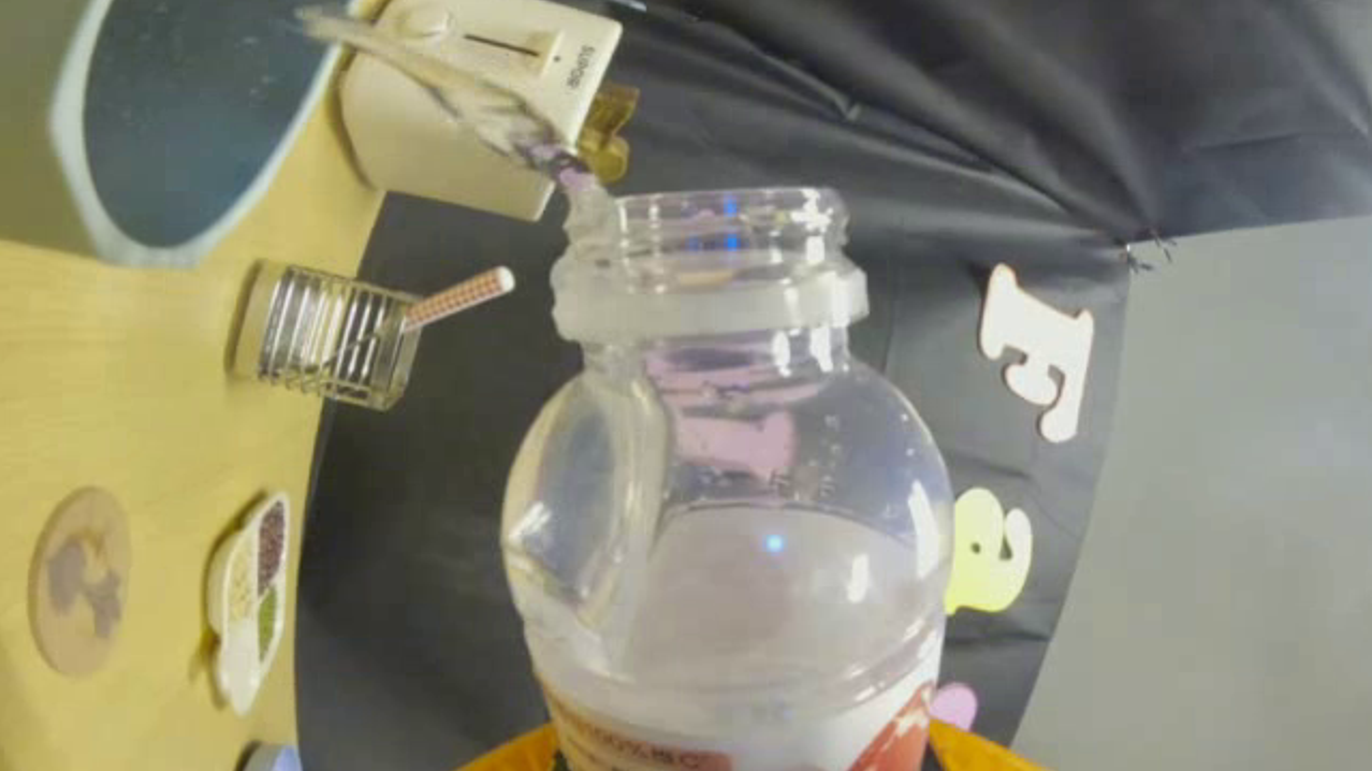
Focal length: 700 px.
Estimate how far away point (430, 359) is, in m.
0.72
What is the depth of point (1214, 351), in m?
1.35
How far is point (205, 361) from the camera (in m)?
0.26
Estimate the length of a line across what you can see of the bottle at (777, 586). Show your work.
Physical size: about 5.9 cm
Edge pixels: (509, 586), (945, 586)
Size in pixels = 945 - 509 = 436 px
